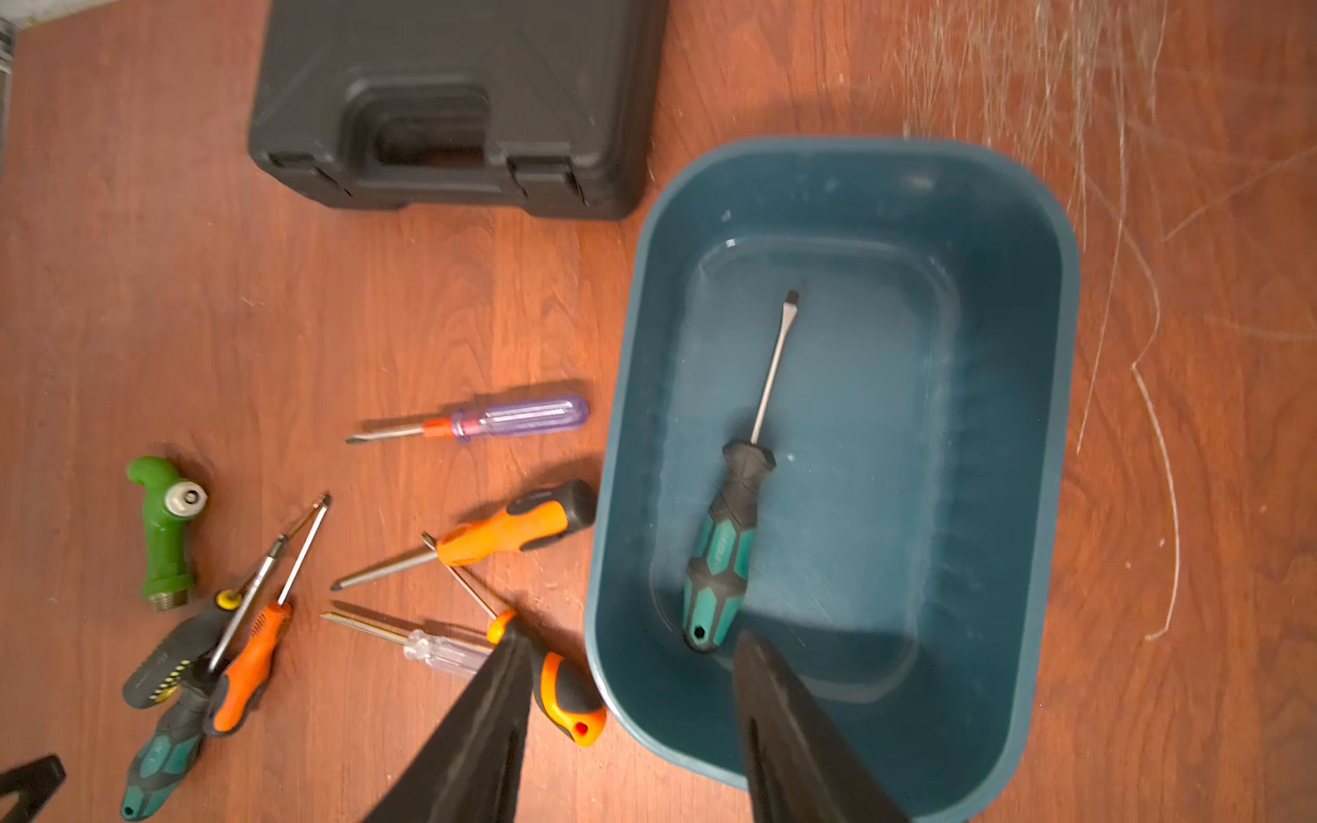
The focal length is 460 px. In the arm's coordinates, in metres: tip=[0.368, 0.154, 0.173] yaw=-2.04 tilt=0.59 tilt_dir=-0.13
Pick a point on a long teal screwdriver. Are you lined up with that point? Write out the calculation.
Long teal screwdriver: pixel (720, 564)
Where the gripper would land: (704, 544)
Error right in the image ~ 0.008 m
Error up in the image ~ -0.008 m
Image right, in the arm's axes = (cos(yaw), sin(yaw)) = (cos(-2.04), sin(-2.04)) = (-0.452, -0.892)
Image up, in the arm's axes = (-sin(yaw), cos(yaw)) = (0.892, -0.452)
Move = error right * image right + error up * image up = 0.008 * (-0.452, -0.892) + (-0.008) * (0.892, -0.452) = (-0.011, -0.004) m
New position = tip + move = (0.368, 0.154) + (-0.011, -0.004) = (0.357, 0.150) m
Length of the move = sqrt((-0.011)**2 + (-0.004)**2) = 0.012 m
Lined up (within 0.02 m)? 0.012 < 0.02, so yes
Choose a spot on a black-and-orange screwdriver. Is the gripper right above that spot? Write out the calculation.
Black-and-orange screwdriver: pixel (569, 701)
Where the gripper would land: (704, 544)
Error right in the image ~ -0.069 m
Error up in the image ~ -0.078 m
Image right, in the arm's axes = (cos(yaw), sin(yaw)) = (cos(-2.04), sin(-2.04)) = (-0.452, -0.892)
Image up, in the arm's axes = (-sin(yaw), cos(yaw)) = (0.892, -0.452)
Move = error right * image right + error up * image up = -0.069 * (-0.452, -0.892) + (-0.078) * (0.892, -0.452) = (-0.038, 0.097) m
New position = tip + move = (0.368, 0.154) + (-0.038, 0.097) = (0.330, 0.251) m
Length of the move = sqrt((-0.038)**2 + 0.097**2) = 0.104 m
Lined up (within 0.02 m)? 0.104 >= 0.02, so no
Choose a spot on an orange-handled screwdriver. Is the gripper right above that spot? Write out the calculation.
Orange-handled screwdriver: pixel (240, 687)
Where the gripper would land: (704, 544)
Error right in the image ~ -0.299 m
Error up in the image ~ -0.102 m
Image right, in the arm's axes = (cos(yaw), sin(yaw)) = (cos(-2.04), sin(-2.04)) = (-0.452, -0.892)
Image up, in the arm's axes = (-sin(yaw), cos(yaw)) = (0.892, -0.452)
Move = error right * image right + error up * image up = -0.299 * (-0.452, -0.892) + (-0.102) * (0.892, -0.452) = (0.044, 0.313) m
New position = tip + move = (0.368, 0.154) + (0.044, 0.313) = (0.412, 0.467) m
Length of the move = sqrt(0.044**2 + 0.313**2) = 0.316 m
Lined up (within 0.02 m)? 0.316 >= 0.02, so no
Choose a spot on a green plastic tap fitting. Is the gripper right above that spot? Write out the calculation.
Green plastic tap fitting: pixel (175, 498)
Where the gripper would land: (704, 544)
Error right in the image ~ -0.360 m
Error up in the image ~ 0.008 m
Image right, in the arm's axes = (cos(yaw), sin(yaw)) = (cos(-2.04), sin(-2.04)) = (-0.452, -0.892)
Image up, in the arm's axes = (-sin(yaw), cos(yaw)) = (0.892, -0.452)
Move = error right * image right + error up * image up = -0.360 * (-0.452, -0.892) + 0.008 * (0.892, -0.452) = (0.170, 0.318) m
New position = tip + move = (0.368, 0.154) + (0.170, 0.318) = (0.538, 0.472) m
Length of the move = sqrt(0.170**2 + 0.318**2) = 0.361 m
Lined up (within 0.02 m)? 0.361 >= 0.02, so no
